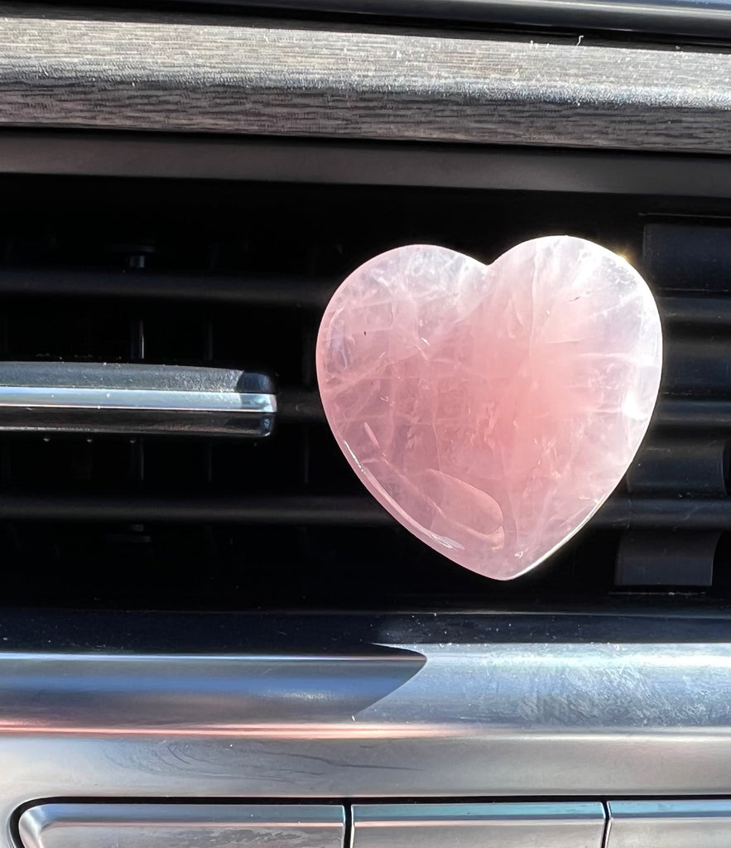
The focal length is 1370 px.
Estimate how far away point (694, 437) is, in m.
0.181
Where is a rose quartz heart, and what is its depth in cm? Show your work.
Position in the image: (490, 391)
Opposite edges: (329, 424), (661, 358)
Span in the image = sqrt((661 - 329)^2 + (424 - 358)^2) = 338 px
True span ≈ 4.0 cm
Distance from the camera = focal length * true span / span in the image = 1370 * 4.0 / 338 = 16.2 cm
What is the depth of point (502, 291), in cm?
16.1
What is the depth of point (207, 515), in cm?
17.8
